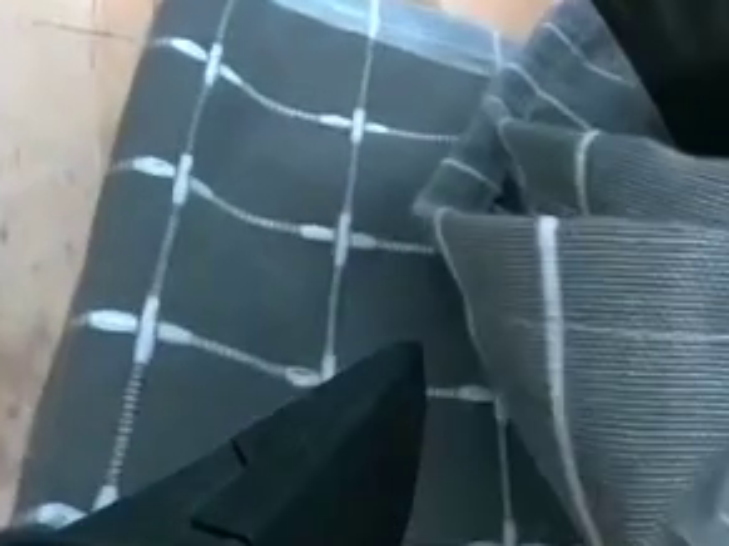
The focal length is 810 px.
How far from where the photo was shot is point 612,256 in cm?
9.4

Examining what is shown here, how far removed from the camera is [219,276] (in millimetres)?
166

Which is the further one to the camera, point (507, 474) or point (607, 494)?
point (507, 474)

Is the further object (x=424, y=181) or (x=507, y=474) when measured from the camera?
(x=424, y=181)

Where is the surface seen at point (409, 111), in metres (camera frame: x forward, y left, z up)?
(0.197, -0.011, 0.039)

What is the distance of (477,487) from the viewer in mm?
150

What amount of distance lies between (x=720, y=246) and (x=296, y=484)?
0.06 meters

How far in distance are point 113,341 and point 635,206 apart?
9.7 centimetres

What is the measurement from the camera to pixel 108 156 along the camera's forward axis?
192mm

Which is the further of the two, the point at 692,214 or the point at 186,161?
the point at 186,161

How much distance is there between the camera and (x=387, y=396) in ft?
0.30

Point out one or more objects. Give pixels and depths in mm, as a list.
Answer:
- raised peak (660,251): 92 mm

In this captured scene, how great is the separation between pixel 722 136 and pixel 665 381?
0.119ft

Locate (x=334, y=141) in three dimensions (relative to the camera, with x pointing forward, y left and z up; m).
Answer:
(0.189, 0.006, 0.030)

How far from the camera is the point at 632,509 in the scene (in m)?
0.10

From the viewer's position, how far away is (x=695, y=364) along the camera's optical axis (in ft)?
0.30

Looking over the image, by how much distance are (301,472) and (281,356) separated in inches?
3.46

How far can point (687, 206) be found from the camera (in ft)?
0.31
